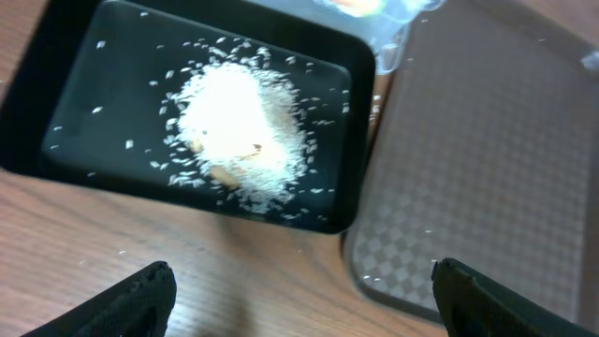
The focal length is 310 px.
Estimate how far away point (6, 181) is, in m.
0.234
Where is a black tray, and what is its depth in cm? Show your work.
Position in the image: (76, 76)
Opposite edges: (21, 66), (365, 134)
Span in the image = √((365 - 21)² + (134 - 66)²) = 351 px
Actual span ≈ 27.5 cm
Depth = focal length × actual span / span in the image = 310 × 27.5 / 351 = 24.3 cm
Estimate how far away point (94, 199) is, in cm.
24.6
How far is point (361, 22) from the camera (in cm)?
29.7
